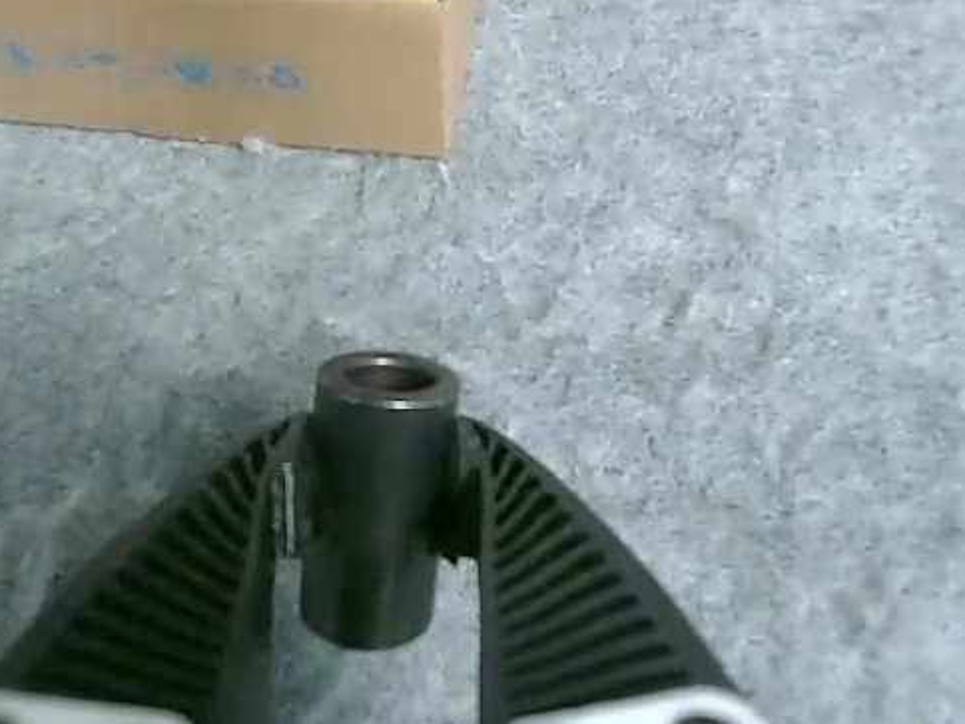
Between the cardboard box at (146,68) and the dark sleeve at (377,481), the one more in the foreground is the dark sleeve.
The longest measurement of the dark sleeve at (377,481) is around 41 mm.
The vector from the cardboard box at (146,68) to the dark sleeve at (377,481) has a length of 137 mm.
